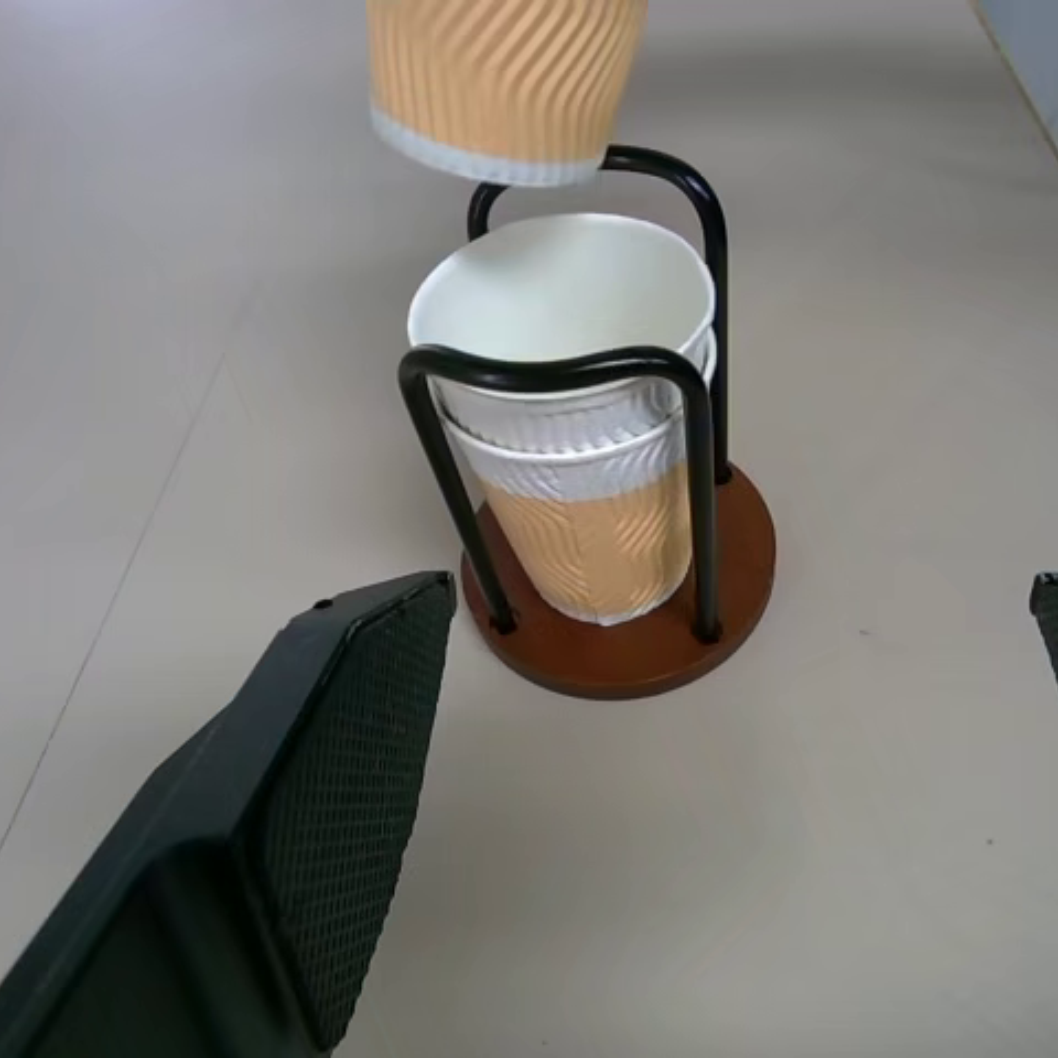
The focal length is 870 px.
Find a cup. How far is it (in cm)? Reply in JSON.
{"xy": [494, 89], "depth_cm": 16.9}
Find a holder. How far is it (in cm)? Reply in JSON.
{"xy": [660, 651], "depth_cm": 24.3}
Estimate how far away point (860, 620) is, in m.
0.267
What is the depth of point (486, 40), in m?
0.163
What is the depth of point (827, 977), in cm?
21.2
